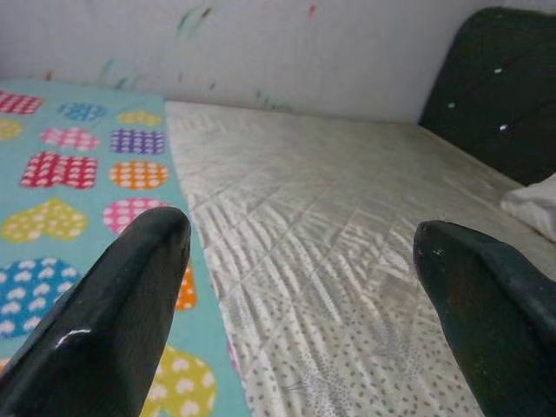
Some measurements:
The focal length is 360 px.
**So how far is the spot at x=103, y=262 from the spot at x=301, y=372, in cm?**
45.0cm

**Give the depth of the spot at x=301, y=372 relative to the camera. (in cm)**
46.5cm

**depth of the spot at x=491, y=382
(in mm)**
70mm

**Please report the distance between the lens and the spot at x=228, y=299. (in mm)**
543mm

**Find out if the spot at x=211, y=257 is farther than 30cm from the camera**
yes

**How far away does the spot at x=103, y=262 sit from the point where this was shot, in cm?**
6.9cm

